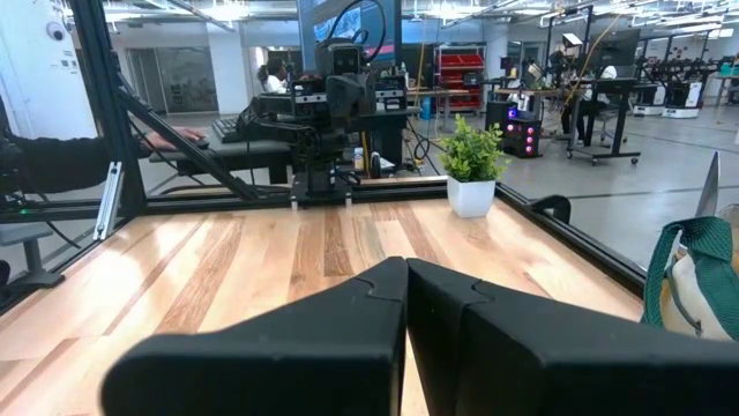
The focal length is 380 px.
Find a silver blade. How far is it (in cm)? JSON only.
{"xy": [709, 195], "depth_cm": 26.9}
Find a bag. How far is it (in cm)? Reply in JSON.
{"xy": [691, 289], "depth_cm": 22.6}
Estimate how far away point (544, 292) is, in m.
0.437
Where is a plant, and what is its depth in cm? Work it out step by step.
Pixel: (470, 162)
Edge pixels: (475, 128), (475, 180)
Size in pixels = 180 - 128 = 52 px
Physical size ≈ 8.8 cm
Depth = focal length * physical size / size in pixels = 380 * 8.8 / 52 = 64.3 cm
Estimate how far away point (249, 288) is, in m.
0.466
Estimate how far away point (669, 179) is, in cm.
353.8
